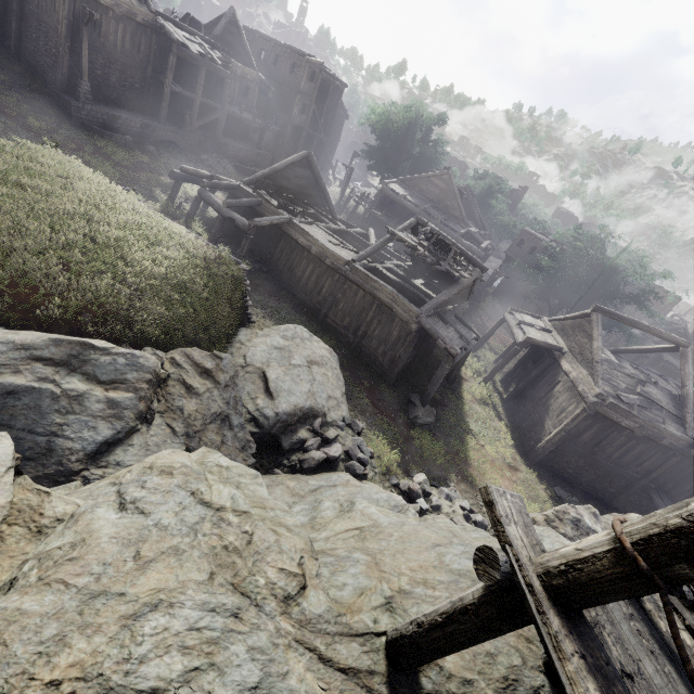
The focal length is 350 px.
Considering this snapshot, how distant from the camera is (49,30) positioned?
2056 centimetres

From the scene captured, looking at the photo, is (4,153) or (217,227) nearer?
(4,153)

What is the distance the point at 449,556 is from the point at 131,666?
5035 mm

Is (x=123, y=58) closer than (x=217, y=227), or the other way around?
(x=217, y=227)

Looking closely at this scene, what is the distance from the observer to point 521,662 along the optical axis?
484 centimetres

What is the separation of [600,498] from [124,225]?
2470cm

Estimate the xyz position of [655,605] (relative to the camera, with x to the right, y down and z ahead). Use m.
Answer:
(3.04, 2.55, 3.42)

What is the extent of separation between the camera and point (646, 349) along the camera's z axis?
66.9 ft

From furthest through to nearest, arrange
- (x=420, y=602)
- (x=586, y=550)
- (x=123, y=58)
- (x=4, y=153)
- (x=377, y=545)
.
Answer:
1. (x=123, y=58)
2. (x=4, y=153)
3. (x=377, y=545)
4. (x=420, y=602)
5. (x=586, y=550)

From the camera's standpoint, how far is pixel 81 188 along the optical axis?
1071 centimetres

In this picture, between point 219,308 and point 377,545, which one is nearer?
point 377,545

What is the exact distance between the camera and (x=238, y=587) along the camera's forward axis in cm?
428

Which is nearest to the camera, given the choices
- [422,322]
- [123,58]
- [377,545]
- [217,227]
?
[377,545]

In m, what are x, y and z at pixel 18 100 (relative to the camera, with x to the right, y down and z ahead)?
(-18.52, -13.93, 19.59)

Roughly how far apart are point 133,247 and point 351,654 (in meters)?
10.6

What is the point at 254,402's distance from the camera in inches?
436

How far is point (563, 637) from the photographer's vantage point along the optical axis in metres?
2.54

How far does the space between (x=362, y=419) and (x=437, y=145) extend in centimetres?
4167

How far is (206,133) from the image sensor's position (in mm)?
29031

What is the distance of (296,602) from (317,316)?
606 inches

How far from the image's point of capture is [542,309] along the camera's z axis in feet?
118

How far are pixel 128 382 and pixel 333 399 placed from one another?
23.3 feet

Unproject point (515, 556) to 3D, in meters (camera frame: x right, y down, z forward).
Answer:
(1.46, 1.82, 3.01)
